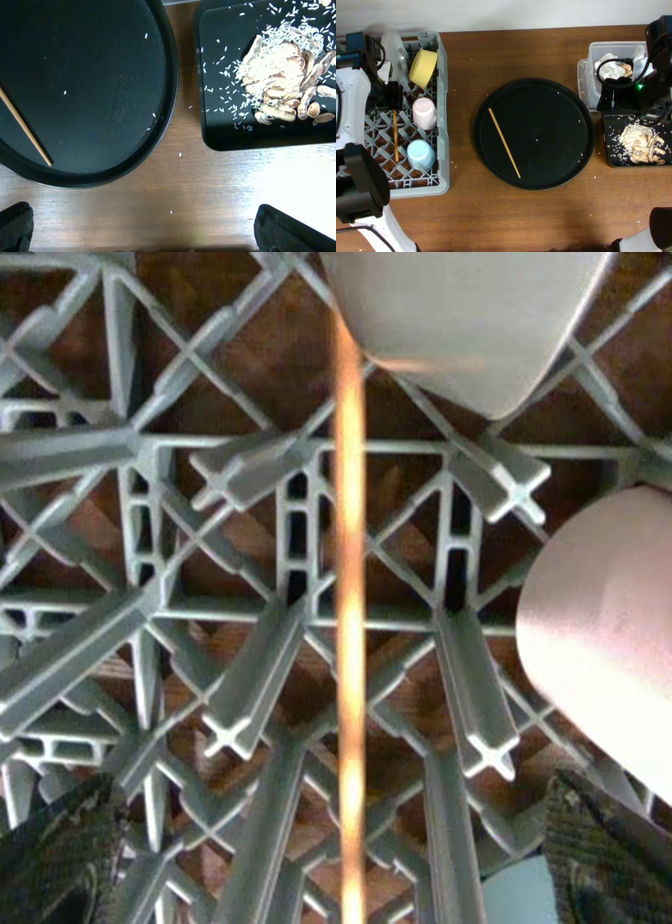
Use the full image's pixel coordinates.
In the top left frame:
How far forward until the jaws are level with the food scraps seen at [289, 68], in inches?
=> approximately 9.0 inches
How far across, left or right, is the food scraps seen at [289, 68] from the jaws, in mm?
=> 184 millimeters right
